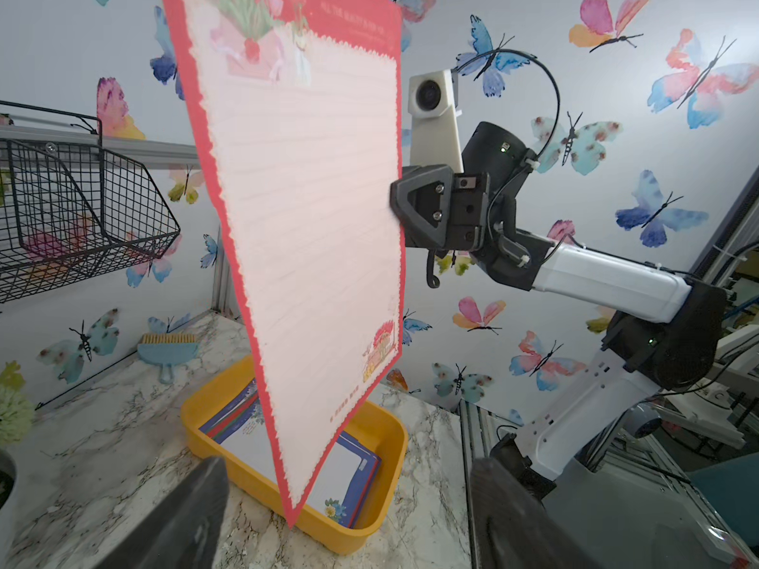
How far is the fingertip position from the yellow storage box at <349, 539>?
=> 16.4 inches.
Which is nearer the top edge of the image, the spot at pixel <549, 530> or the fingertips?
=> The fingertips.
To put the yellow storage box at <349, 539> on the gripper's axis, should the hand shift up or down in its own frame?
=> Down.
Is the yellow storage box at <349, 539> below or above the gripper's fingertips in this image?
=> Below.
